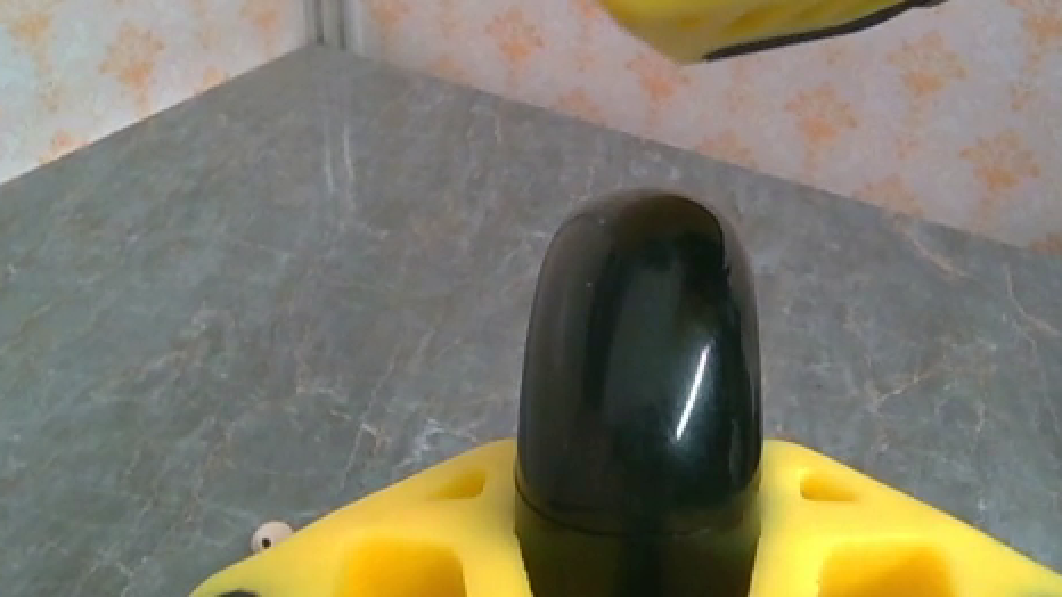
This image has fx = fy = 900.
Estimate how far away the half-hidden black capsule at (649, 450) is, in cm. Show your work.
Physical size ≈ 2.0 cm
Edges: (516, 450), (762, 450)
Size in pixels = 762 - 516 = 246 px
Distance = focal length × physical size / size in pixels = 900 × 2.0 / 246 = 7.3 cm
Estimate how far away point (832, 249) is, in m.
0.619
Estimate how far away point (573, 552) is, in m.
0.067
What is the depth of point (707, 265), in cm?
7.8
